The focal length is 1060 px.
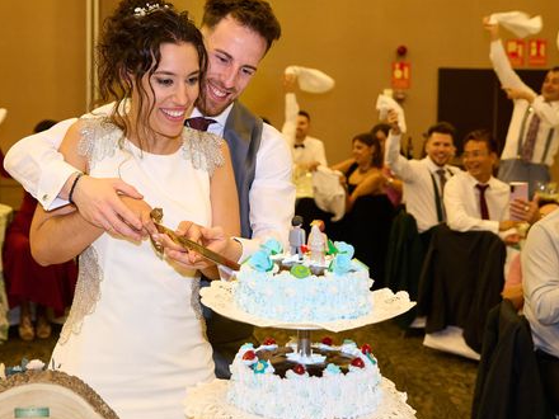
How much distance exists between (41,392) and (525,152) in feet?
23.6

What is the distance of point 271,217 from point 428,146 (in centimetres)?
509

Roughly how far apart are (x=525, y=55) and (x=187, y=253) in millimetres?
9744

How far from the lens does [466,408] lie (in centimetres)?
542

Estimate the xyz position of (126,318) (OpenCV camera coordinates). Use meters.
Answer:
(-0.31, 0.22, 2.16)

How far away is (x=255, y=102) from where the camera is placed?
10963 mm

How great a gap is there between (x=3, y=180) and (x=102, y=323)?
8065 mm

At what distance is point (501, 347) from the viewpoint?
3.48 metres

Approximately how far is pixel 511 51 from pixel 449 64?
648mm

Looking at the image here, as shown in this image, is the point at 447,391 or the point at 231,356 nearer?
the point at 231,356

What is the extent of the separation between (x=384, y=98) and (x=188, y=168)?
5620 millimetres

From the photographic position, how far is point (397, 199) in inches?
331

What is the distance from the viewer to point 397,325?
734 centimetres

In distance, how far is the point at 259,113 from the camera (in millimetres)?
11115

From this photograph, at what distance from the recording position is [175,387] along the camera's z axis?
220cm

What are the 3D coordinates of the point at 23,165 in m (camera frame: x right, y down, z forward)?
(-0.50, -0.09, 2.09)

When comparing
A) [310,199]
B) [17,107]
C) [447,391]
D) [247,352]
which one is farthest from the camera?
[17,107]

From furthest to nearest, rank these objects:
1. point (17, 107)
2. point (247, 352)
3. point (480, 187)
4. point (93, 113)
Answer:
point (17, 107)
point (480, 187)
point (93, 113)
point (247, 352)

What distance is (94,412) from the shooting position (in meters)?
1.63

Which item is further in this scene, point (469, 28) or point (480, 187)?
point (469, 28)

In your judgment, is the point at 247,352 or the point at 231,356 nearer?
the point at 247,352

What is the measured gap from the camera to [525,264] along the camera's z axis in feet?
12.6

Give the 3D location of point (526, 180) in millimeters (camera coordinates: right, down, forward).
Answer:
(1943, -226, 8418)
